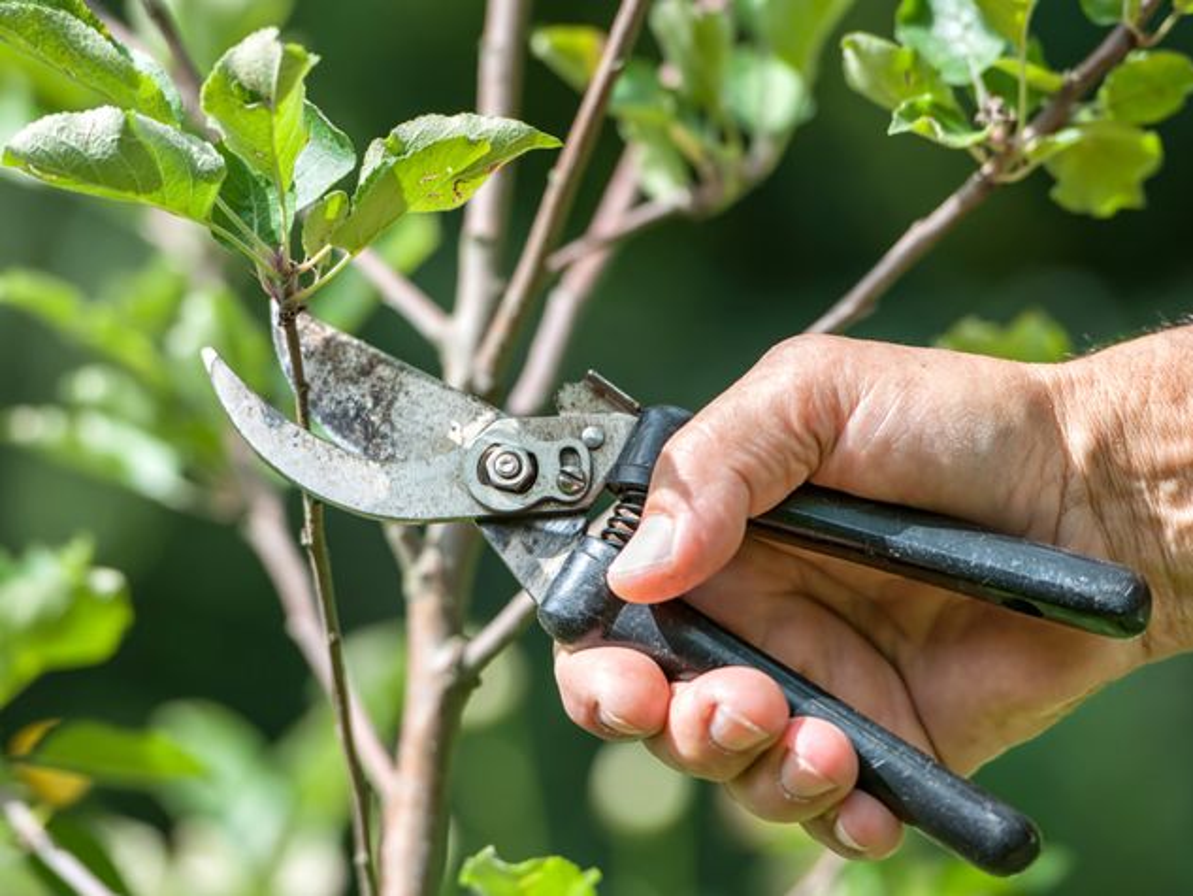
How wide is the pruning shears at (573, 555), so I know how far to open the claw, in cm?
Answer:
approximately 5.0 cm
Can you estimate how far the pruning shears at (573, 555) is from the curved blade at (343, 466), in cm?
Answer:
approximately 5.6 cm
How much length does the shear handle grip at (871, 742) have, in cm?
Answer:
approximately 11.6 cm
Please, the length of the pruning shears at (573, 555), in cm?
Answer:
approximately 20.9 cm
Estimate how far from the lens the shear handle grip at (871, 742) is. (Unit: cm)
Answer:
approximately 57.3 cm
